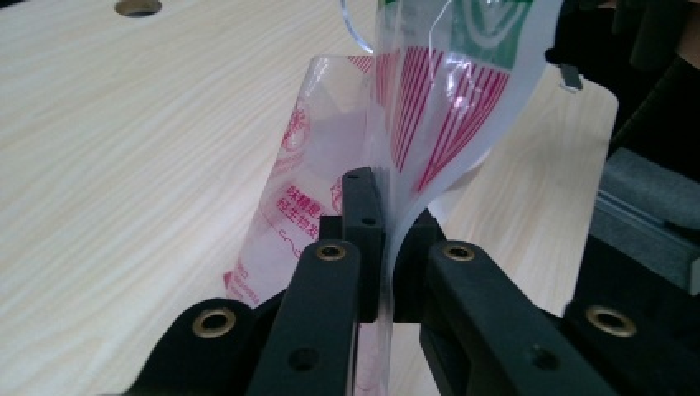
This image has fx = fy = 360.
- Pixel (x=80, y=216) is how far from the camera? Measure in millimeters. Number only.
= 244
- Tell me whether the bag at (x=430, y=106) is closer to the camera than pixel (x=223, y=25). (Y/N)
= Y.
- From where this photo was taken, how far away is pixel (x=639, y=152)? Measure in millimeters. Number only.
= 1167
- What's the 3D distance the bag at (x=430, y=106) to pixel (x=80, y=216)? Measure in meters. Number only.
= 0.263
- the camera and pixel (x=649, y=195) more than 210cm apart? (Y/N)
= N.
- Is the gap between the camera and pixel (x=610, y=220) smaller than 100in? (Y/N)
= Y.
